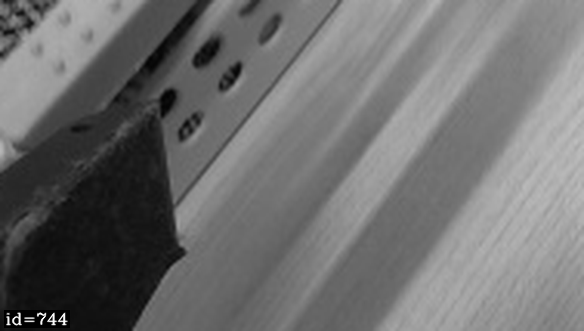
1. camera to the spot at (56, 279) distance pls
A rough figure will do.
Depth: 7 centimetres.
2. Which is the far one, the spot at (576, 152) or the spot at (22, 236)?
The spot at (576, 152) is further.
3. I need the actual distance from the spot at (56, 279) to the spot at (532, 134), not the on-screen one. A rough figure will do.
Somewhere around 13 centimetres.
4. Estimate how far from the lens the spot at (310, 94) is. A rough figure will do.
That's 18 centimetres.
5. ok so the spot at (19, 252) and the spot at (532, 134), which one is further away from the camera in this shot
Farther: the spot at (532, 134)
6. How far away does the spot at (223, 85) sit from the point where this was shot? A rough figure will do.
Depth: 17 centimetres.
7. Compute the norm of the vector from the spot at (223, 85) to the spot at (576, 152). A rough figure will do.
Close to 9 centimetres.
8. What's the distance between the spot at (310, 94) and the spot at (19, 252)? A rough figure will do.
My estimate is 12 centimetres.
